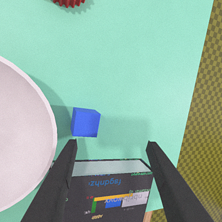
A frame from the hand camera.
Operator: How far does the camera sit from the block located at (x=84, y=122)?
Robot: The z-distance from the camera to the block located at (x=84, y=122) is 124 mm.
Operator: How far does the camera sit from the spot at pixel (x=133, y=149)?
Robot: The z-distance from the camera to the spot at pixel (x=133, y=149) is 182 mm.
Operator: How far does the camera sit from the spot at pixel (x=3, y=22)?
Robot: The z-distance from the camera to the spot at pixel (x=3, y=22) is 106 mm.
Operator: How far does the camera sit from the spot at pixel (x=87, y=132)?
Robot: The z-distance from the camera to the spot at pixel (x=87, y=132) is 127 mm.
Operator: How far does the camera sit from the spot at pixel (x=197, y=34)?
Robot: The z-distance from the camera to the spot at pixel (x=197, y=34) is 182 mm.
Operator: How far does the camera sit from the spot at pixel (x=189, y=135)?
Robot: The z-distance from the camera to the spot at pixel (x=189, y=135) is 1339 mm.
